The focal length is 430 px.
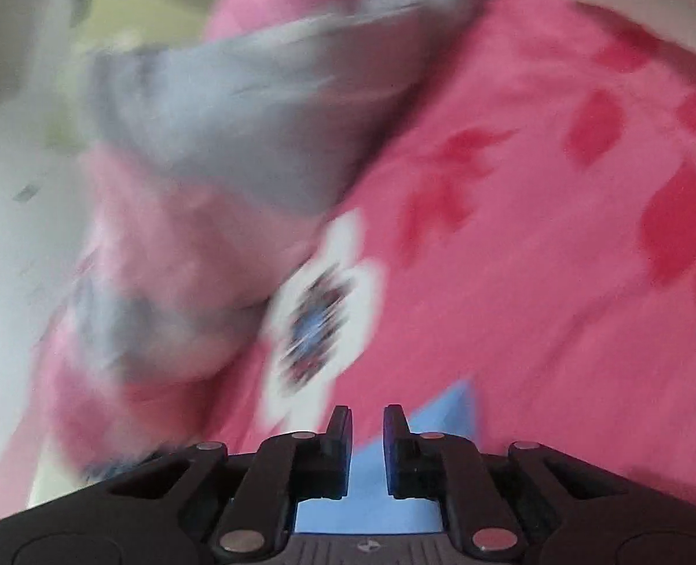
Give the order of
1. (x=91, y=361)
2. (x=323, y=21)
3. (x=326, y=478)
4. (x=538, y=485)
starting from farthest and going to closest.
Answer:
(x=91, y=361) → (x=323, y=21) → (x=326, y=478) → (x=538, y=485)

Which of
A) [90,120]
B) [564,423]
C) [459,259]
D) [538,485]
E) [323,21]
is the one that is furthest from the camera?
[90,120]

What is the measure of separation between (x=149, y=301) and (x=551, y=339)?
0.481 metres

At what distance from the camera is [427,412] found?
0.712ft

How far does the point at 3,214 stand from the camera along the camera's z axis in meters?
1.576

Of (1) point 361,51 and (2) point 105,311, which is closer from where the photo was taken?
(1) point 361,51

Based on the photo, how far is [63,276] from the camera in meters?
1.620

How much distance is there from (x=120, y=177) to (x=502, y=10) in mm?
470

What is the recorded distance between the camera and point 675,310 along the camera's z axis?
12.1 centimetres

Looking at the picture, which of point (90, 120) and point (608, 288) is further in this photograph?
point (90, 120)

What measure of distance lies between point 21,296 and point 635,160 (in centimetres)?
198.7

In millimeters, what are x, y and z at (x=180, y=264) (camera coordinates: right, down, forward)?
(-203, -24, 496)

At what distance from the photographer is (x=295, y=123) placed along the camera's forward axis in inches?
15.65

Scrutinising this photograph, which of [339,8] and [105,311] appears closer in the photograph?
[339,8]

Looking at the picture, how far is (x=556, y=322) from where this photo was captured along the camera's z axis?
6.77 inches

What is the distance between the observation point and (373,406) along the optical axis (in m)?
0.279

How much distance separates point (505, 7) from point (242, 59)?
0.829 feet

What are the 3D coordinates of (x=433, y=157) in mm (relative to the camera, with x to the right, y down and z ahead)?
(69, -103, 338)

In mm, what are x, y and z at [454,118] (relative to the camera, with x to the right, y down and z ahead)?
(85, -135, 329)

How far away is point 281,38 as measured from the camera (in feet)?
1.133

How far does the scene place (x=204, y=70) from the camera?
40.8 centimetres

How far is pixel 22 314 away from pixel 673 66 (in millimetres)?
1970

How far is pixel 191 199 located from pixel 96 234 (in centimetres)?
18.3
